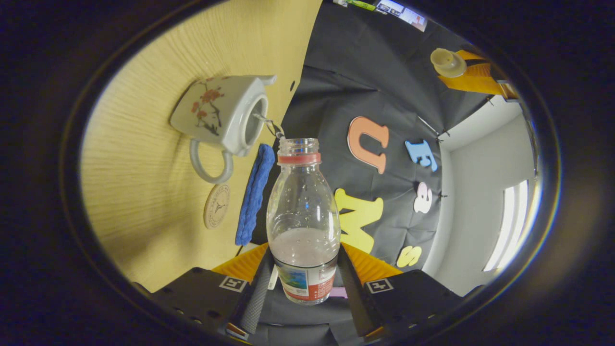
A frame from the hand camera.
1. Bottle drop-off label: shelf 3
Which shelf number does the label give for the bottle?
The label gives shelf 3 for the bottle.
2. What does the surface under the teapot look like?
It is a light, yellowish wood-grain surface.
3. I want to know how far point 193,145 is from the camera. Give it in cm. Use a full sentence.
Seen from the camera, point 193,145 lies at a depth of 7.6 centimetres.
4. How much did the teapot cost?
I can't tell the teapot's price from the photo.
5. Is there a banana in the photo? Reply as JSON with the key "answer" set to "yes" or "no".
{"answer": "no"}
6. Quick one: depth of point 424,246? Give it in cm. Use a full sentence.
Point 424,246 is at a depth of 80.9 centimetres.
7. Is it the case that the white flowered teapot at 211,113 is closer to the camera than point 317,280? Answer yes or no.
Yes.
